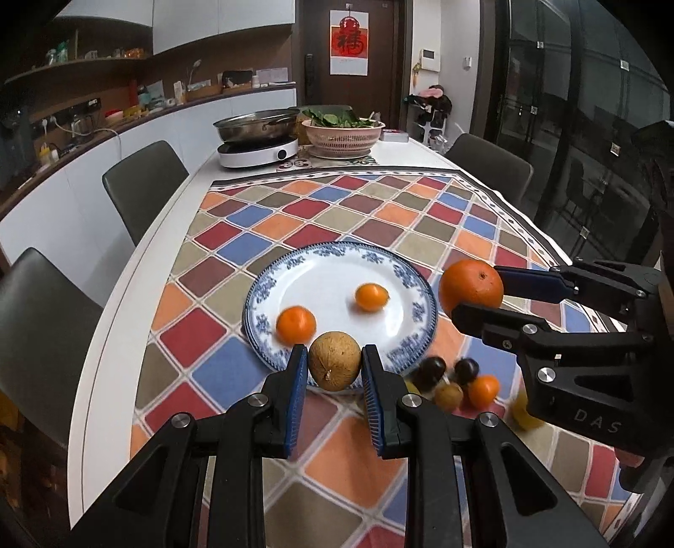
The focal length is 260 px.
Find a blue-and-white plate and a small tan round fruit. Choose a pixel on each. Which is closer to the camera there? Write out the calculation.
Blue-and-white plate: pixel (319, 276), depth ~ 33.0 cm
Small tan round fruit: pixel (333, 353), depth ~ 11.2 cm
Comparison: 11.2 < 33.0
Answer: small tan round fruit
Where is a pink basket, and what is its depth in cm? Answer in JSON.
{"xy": [335, 139], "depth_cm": 61.7}
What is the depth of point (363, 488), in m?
0.161
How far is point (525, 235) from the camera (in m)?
0.437
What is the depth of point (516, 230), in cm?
44.8
